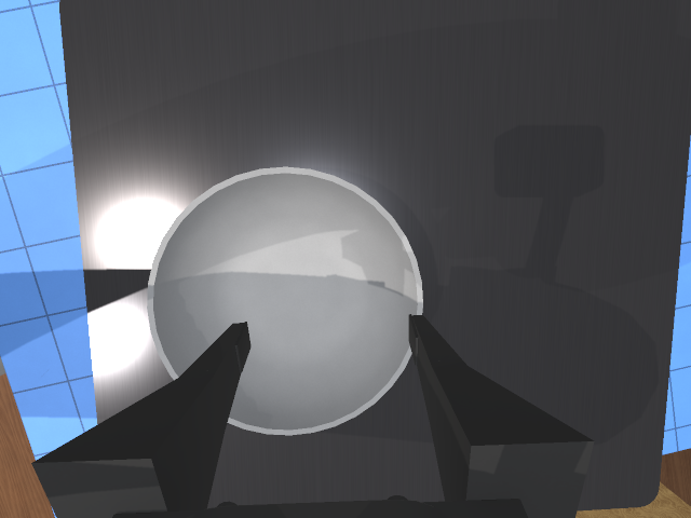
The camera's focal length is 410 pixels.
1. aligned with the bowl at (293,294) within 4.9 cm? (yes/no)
Yes
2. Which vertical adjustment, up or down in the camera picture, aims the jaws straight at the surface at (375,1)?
Up
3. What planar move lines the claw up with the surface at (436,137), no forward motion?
Right 6.1 cm / up 6.2 cm
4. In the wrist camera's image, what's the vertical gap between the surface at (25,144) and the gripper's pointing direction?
Up 6.0 cm
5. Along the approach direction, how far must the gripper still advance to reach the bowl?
7.7 cm
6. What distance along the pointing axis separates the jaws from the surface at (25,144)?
9.6 cm
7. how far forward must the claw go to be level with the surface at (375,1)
12.8 cm
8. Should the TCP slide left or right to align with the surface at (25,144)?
Left
